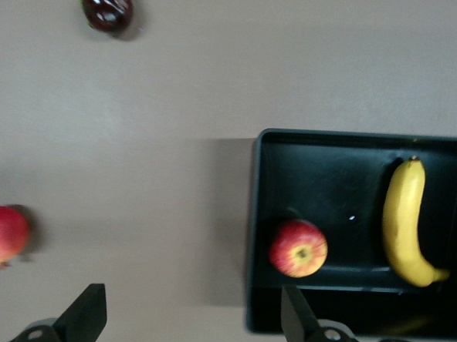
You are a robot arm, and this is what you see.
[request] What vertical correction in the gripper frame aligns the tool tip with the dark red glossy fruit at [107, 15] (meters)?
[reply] Up 0.248 meters
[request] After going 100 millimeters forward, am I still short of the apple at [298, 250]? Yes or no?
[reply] Yes
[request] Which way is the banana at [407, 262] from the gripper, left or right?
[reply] Right
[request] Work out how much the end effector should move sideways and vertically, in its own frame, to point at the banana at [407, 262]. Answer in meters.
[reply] Right 0.277 meters, down 0.060 meters
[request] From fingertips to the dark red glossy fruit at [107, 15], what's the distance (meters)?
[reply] 0.342 meters
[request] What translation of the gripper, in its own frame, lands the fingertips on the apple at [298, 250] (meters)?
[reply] Right 0.117 meters, down 0.034 meters, forward 0.208 meters
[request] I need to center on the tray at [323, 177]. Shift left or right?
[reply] Right
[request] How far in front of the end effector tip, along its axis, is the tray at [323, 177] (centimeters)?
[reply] 26.9 centimeters
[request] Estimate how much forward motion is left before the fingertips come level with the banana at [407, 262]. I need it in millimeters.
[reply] 237 millimeters
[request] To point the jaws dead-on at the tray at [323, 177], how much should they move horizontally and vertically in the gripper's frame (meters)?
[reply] Right 0.169 meters, up 0.054 meters
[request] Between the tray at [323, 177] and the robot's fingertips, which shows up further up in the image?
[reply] The tray at [323, 177]
